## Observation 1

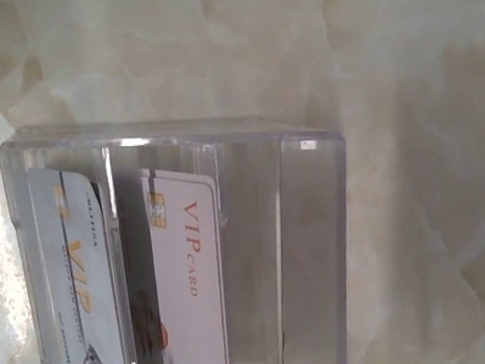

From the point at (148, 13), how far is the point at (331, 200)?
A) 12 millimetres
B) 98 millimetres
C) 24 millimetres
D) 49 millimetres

B

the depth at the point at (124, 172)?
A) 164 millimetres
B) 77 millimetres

A

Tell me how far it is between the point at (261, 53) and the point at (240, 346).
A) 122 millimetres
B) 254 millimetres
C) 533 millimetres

A

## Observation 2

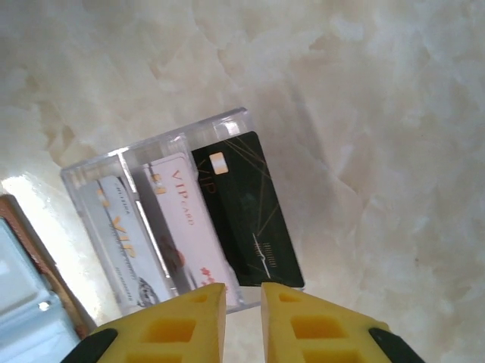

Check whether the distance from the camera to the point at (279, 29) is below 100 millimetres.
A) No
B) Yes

A

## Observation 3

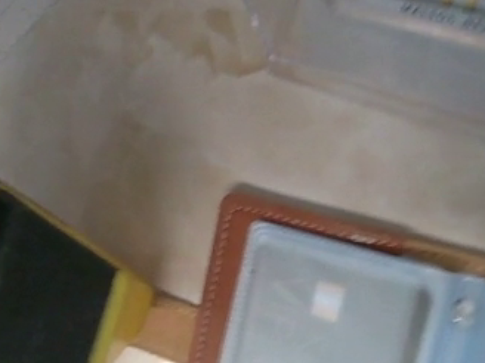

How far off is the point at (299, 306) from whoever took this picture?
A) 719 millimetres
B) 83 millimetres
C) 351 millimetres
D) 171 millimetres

D

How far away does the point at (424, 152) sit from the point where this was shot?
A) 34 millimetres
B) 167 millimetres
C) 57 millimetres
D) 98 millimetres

B

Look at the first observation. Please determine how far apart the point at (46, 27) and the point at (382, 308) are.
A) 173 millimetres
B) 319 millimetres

A

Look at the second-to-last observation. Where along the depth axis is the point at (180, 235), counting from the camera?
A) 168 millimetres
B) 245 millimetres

A

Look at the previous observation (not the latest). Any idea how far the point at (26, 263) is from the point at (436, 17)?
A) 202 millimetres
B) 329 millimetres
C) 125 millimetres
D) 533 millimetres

B

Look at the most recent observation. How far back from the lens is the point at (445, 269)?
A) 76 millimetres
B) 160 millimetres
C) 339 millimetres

B

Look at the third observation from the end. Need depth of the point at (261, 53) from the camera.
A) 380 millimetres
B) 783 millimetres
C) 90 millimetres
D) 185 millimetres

D

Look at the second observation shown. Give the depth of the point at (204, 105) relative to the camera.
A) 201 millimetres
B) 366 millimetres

A

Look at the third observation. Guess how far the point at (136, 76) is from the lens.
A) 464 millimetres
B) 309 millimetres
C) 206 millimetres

C

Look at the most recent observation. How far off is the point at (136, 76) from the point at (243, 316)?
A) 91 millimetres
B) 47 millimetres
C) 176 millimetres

A

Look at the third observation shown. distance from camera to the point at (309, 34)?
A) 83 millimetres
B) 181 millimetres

B

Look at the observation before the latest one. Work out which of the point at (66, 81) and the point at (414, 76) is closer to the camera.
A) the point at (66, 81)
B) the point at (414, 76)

A

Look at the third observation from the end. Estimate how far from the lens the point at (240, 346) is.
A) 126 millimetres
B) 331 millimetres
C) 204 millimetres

C

